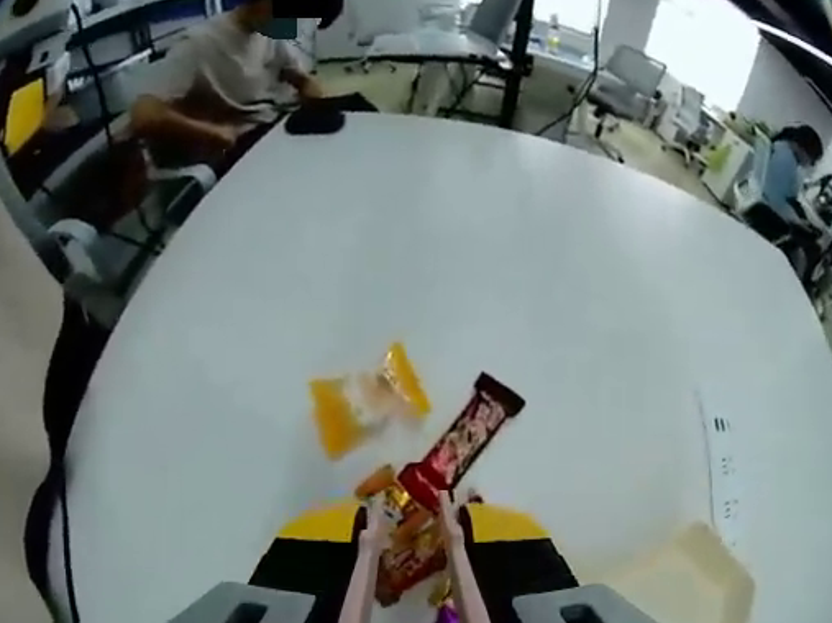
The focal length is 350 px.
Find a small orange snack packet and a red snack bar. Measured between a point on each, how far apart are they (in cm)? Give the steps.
Small orange snack packet: pixel (353, 405), depth ≈ 21.0 cm
Red snack bar: pixel (493, 405), depth ≈ 22.2 cm
Gap across the image ≈ 8.9 cm
Depth gap = 22.2 − 21.0 = 1.2 cm
Straight-line distance = √(gap across the image² + depth gap²) = √(8.9² + 1.2²) = 9.0 cm
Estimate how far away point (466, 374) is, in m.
0.248
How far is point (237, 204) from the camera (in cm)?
34.5
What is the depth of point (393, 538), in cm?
18.0
